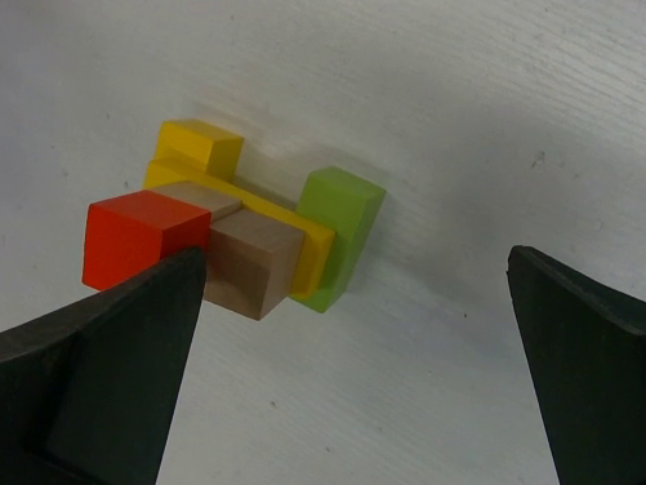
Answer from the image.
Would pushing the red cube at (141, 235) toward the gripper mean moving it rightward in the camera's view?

yes

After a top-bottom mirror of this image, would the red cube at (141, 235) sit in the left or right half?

left

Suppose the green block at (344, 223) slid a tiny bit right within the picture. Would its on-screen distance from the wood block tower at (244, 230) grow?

yes

